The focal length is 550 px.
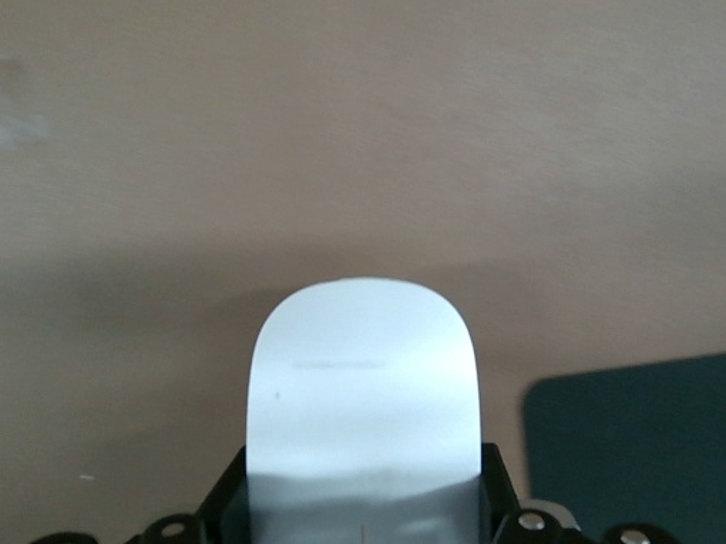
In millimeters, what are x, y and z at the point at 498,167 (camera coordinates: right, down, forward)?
(49, -38, 196)

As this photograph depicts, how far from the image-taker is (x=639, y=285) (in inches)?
7.93

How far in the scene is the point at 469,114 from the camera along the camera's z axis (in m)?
0.194

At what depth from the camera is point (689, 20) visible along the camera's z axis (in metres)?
0.189

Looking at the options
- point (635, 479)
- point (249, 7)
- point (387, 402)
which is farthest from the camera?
point (635, 479)

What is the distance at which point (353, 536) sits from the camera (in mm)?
137

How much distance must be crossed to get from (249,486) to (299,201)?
3.82 inches

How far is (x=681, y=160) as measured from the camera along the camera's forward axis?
0.196m

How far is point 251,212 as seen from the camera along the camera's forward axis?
0.198m

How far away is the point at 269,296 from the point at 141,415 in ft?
0.209

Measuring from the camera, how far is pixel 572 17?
0.189m

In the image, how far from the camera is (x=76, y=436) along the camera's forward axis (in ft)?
0.680

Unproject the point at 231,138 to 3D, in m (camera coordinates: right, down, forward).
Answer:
(-0.046, -0.046, 0.195)

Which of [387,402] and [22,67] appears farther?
[22,67]

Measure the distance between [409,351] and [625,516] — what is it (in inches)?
5.60

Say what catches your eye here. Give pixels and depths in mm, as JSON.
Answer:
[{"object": "mouse", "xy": [365, 412], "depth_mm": 135}]

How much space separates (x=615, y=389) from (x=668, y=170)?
8.5cm

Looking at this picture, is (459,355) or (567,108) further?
(567,108)
